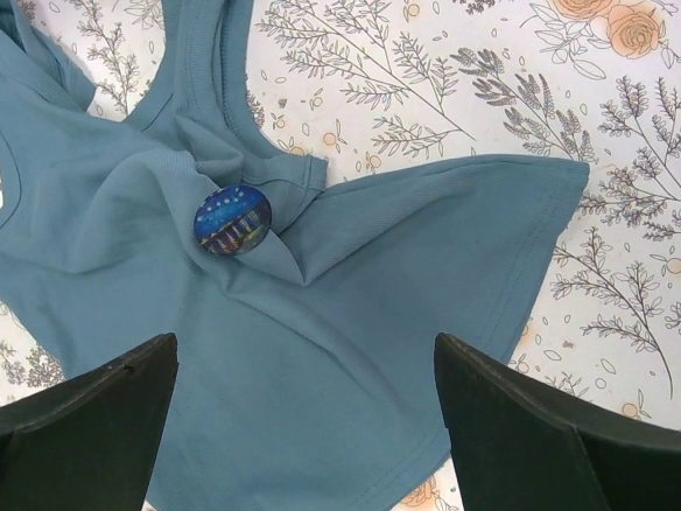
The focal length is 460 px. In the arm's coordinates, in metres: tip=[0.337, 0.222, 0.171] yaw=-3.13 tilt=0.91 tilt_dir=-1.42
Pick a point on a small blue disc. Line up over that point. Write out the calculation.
Small blue disc: at (233, 216)
Where the gripper would land: (348, 319)
Gap right in the image ≈ -0.054 m
Gap up in the image ≈ 0.058 m
Image right, in the arm's axes = (cos(yaw), sin(yaw)) = (cos(-3.13), sin(-3.13)) = (-1.000, -0.012)
Image up, in the arm's axes = (-sin(yaw), cos(yaw)) = (0.012, -1.000)
Move = gap right × image right + gap up × image up = -0.054 × (-1.000, -0.012) + 0.058 × (0.012, -1.000) = (0.055, -0.057) m
Target = tip + move = (0.337, 0.222) + (0.055, -0.057) = (0.392, 0.165) m
Distance to move = √(0.055² + (-0.057)²) = 0.079 m
Already lined up (within 0.02 m)? 0.079 ≥ 0.02, so no
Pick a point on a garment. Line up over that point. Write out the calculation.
Garment: at (303, 426)
Where the gripper would land: (348, 319)
Gap right in the image ≈ -0.030 m
Gap up in the image ≈ -0.071 m
Image right, in the arm's axes = (cos(yaw), sin(yaw)) = (cos(-3.13), sin(-3.13)) = (-1.000, -0.012)
Image up, in the arm's axes = (-sin(yaw), cos(yaw)) = (0.012, -1.000)
Move = gap right × image right + gap up × image up = -0.030 × (-1.000, -0.012) + (-0.071) × (0.012, -1.000) = (0.029, 0.071) m
Target = tip + move = (0.337, 0.222) + (0.029, 0.071) = (0.366, 0.293) m
Distance to move = √(0.029² + 0.071²) = 0.077 m
Already lined up (within 0.02 m)? 0.077 ≥ 0.02, so no
